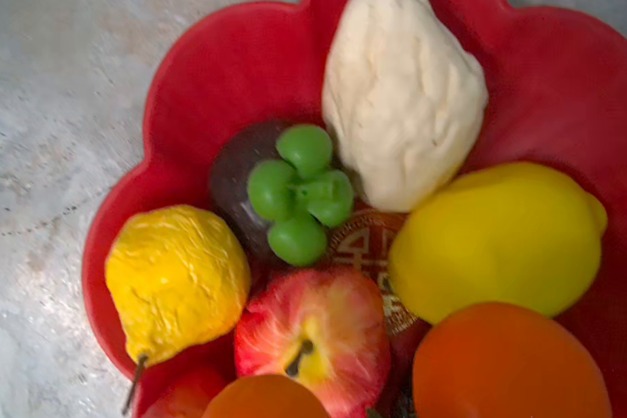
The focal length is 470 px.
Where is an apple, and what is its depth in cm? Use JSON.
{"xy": [311, 331], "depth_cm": 17.2}
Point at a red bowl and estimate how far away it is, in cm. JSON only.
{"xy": [574, 114], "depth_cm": 20.2}
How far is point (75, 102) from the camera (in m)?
0.247
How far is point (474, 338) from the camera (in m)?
0.100
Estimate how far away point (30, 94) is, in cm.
24.8
